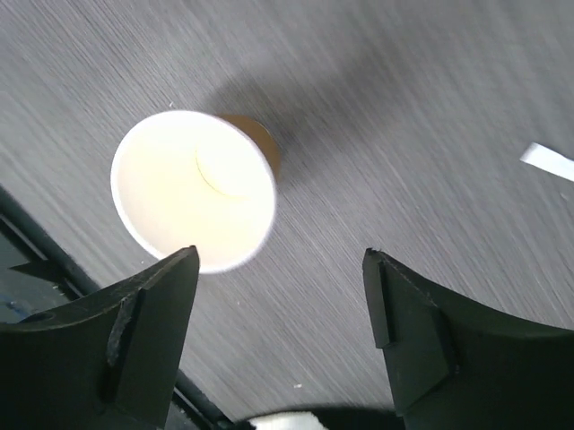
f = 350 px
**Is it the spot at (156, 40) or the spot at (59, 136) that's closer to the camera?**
the spot at (156, 40)

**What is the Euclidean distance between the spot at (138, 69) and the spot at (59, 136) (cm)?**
~9.1 cm

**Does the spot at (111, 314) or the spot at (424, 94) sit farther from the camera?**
the spot at (424, 94)

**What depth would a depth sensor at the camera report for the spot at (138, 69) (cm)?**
~24.9 cm

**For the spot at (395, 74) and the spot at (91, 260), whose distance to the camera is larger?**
the spot at (91, 260)

